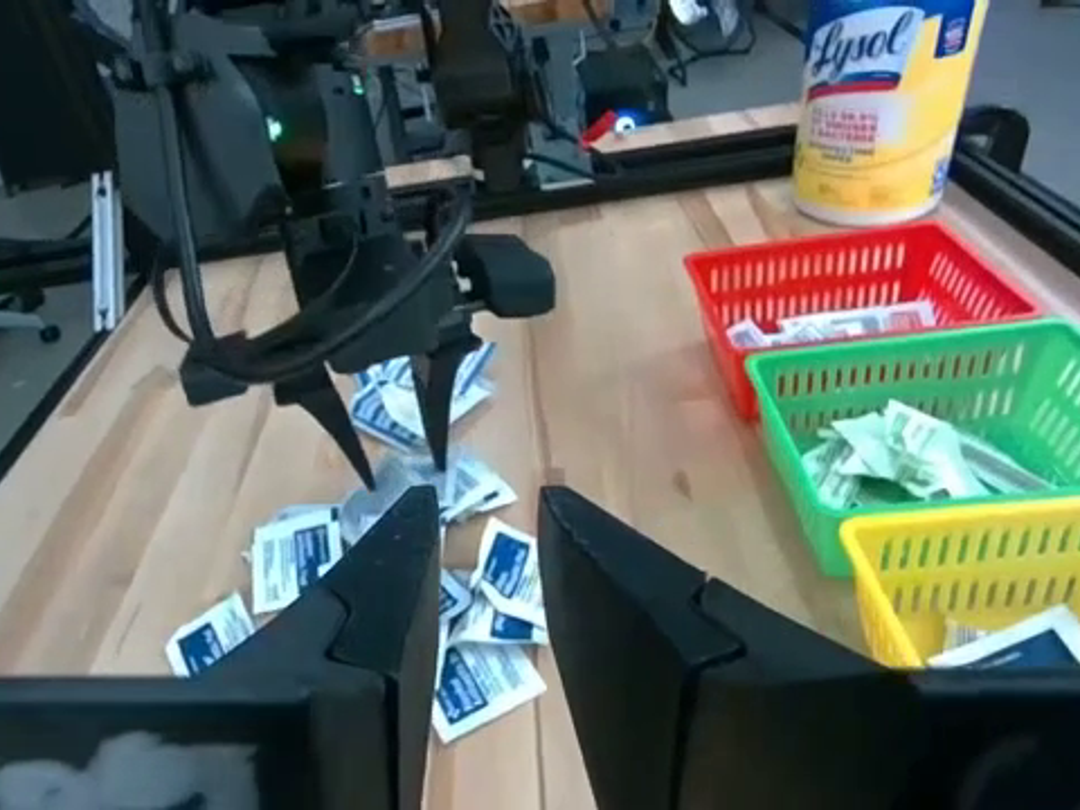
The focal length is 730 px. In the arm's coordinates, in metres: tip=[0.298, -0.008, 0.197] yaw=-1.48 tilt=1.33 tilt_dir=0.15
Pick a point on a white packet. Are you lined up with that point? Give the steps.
White packet: pixel (196, 644)
Spot straight below the gripper: below the picture
Offset right in the picture ≈ -0.177 m
Offset up in the picture ≈ 0.148 m
Picture right, in the arm's axes = (cos(yaw), sin(yaw)) = (cos(-1.48), sin(-1.48)) = (0.091, -0.996)
Picture up, in the arm's axes = (-sin(yaw), cos(yaw)) = (0.996, 0.091)
Move = offset right * picture right + offset up * picture up = -0.177 * (0.091, -0.996) + 0.148 * (0.996, 0.091) = (0.131, 0.190) m
Goal = tip + move = (0.298, -0.008) + (0.131, 0.190) = (0.429, 0.182) m
Length of the move = sqrt(0.131^2 + 0.190^2) = 0.231 m
Lined up (within 0.02 m)? 0.231 >= 0.02, so no
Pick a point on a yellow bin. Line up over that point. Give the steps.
Yellow bin: pixel (975, 565)
Spot straight below the gripper: below the picture
Offset right in the picture ≈ 0.164 m
Offset up in the picture ≈ 0.117 m
Picture right, in the arm's axes = (cos(yaw), sin(yaw)) = (cos(-1.48), sin(-1.48)) = (0.091, -0.996)
Picture up, in the arm's axes = (-sin(yaw), cos(yaw)) = (0.996, 0.091)
Move = offset right * picture right + offset up * picture up = 0.164 * (0.091, -0.996) + 0.117 * (0.996, 0.091) = (0.131, -0.153) m
Goal = tip + move = (0.298, -0.008) + (0.131, -0.153) = (0.429, -0.161) m
Length of the move = sqrt(0.131^2 + (-0.153)^2) = 0.201 m
Lined up to begin with (within 0.02 m)? 0.201 >= 0.02, so no
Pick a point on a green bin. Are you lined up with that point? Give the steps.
Green bin: pixel (1027, 383)
Spot straight below the gripper: below the picture
Offset right in the picture ≈ 0.251 m
Offset up in the picture ≈ 0.225 m
Picture right, in the arm's axes = (cos(yaw), sin(yaw)) = (cos(-1.48), sin(-1.48)) = (0.091, -0.996)
Picture up, in the arm's axes = (-sin(yaw), cos(yaw)) = (0.996, 0.091)
Move = offset right * picture right + offset up * picture up = 0.251 * (0.091, -0.996) + 0.225 * (0.996, 0.091) = (0.247, -0.230) m
Goal = tip + move = (0.298, -0.008) + (0.247, -0.230) = (0.545, -0.238) m
Length of the move = sqrt(0.247^2 + (-0.230)^2) = 0.338 m
Lined up (within 0.02 m)? 0.338 >= 0.02, so no
